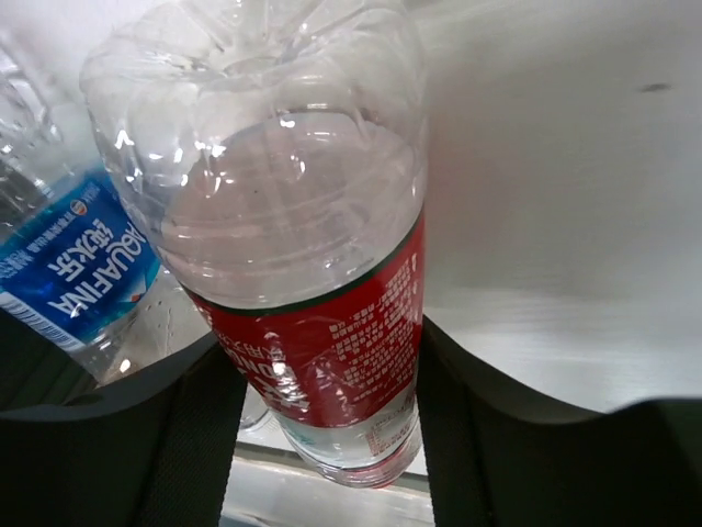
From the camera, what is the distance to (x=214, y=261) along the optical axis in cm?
8.1

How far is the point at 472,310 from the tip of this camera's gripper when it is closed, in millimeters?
58

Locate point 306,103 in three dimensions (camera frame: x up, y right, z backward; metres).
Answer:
(0.037, -0.010, -0.095)

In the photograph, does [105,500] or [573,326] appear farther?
[573,326]

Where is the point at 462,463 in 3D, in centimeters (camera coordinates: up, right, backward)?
(-3.5, 2.0, -7.7)

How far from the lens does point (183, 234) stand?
83 millimetres

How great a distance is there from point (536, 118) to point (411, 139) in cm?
3.1

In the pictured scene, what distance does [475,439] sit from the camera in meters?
0.069

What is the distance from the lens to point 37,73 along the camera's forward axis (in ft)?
0.459

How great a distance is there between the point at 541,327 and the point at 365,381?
9.3cm

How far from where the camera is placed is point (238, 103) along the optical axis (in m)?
0.095

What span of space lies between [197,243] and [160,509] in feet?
0.159

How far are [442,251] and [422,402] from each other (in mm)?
54

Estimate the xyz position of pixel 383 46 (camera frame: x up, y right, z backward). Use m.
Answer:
(0.051, 0.007, -0.098)

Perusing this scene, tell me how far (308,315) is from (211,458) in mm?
46

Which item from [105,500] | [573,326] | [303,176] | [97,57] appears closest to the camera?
[105,500]

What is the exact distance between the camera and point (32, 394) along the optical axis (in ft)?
0.642

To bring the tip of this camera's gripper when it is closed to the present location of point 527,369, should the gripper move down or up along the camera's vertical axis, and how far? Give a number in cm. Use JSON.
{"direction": "down", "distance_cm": 2.7}

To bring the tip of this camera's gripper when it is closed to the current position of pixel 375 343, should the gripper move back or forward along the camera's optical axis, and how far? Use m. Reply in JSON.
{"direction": "back", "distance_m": 0.053}

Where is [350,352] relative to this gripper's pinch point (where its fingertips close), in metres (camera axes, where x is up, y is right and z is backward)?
(-0.002, 0.006, 0.055)

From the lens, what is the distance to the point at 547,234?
13.0 cm

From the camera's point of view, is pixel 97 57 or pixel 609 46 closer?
pixel 609 46

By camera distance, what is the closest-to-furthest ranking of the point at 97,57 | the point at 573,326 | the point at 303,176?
the point at 303,176
the point at 97,57
the point at 573,326

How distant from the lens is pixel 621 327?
0.152m

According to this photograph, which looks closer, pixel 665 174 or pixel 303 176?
pixel 303 176

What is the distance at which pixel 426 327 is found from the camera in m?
0.126
